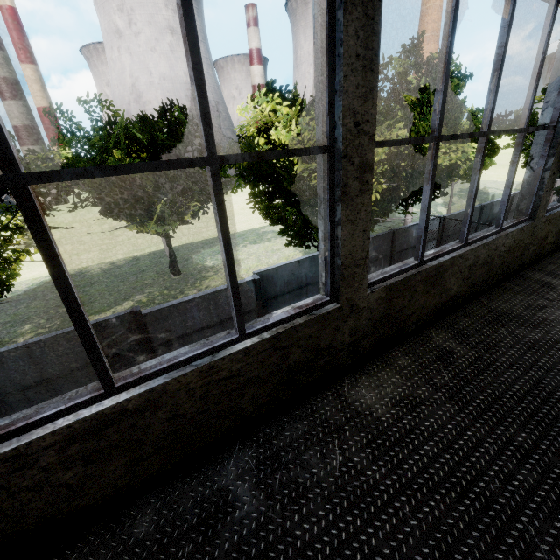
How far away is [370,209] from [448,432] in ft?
6.53

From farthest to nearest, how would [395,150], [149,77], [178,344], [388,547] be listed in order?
[149,77]
[395,150]
[178,344]
[388,547]

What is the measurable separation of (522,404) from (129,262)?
22956 mm

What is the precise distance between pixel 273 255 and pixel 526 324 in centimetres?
1696

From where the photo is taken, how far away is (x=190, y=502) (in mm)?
2031

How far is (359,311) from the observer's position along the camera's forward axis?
2.76m

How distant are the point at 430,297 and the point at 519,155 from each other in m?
2.22

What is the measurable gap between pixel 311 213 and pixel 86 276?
17225mm

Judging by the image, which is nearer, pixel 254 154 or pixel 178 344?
pixel 254 154

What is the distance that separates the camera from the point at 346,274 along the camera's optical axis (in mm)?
2488

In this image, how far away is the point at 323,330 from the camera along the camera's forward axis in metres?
2.57

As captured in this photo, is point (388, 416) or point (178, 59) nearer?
point (388, 416)

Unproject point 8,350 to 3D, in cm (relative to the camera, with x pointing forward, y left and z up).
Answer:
(527, 511, -133)

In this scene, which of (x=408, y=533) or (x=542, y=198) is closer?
(x=408, y=533)

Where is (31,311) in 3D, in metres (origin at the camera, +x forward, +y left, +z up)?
(15.05, 13.33, -1.67)

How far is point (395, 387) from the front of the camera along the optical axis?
2.83m

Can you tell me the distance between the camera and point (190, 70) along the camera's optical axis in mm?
1489

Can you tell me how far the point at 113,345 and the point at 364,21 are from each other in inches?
272

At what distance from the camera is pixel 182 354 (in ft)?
6.63

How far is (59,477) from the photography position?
171 cm

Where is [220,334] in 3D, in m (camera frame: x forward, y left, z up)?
(2.32, 0.50, -0.45)

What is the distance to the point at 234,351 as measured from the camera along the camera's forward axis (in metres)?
2.11

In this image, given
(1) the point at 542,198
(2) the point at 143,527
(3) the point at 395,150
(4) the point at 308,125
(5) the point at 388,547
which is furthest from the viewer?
(3) the point at 395,150
